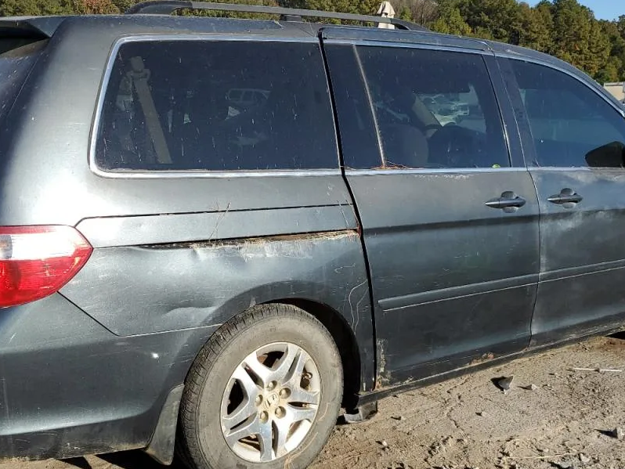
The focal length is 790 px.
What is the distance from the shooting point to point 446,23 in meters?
57.0

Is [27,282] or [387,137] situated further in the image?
[387,137]

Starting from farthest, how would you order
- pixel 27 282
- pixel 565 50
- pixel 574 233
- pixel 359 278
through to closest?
pixel 565 50 > pixel 574 233 > pixel 359 278 > pixel 27 282

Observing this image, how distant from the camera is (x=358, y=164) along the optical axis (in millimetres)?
3376

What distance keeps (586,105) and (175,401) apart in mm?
2992

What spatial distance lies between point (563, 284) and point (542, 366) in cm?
85

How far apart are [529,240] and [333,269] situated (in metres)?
1.22

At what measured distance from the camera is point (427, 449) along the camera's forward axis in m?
3.59

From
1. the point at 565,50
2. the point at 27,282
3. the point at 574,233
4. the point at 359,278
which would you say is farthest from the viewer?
the point at 565,50

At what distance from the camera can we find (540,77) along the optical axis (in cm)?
435

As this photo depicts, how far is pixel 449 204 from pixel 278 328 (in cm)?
105

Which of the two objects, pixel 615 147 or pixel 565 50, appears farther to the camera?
pixel 565 50

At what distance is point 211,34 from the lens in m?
3.15

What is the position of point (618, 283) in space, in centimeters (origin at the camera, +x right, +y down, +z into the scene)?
(172, 28, 446)

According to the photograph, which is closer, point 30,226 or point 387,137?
point 30,226

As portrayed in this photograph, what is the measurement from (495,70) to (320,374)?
6.18 ft

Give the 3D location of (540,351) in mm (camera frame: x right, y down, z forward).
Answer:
(1211, 620, 4177)

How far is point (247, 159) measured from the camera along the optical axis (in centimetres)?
308

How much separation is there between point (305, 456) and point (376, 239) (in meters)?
0.95

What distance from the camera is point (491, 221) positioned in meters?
3.73

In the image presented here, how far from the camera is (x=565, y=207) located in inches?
161

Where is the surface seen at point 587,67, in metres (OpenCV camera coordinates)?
(22.66, -13.75, 65.91)

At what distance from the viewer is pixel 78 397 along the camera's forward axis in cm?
267
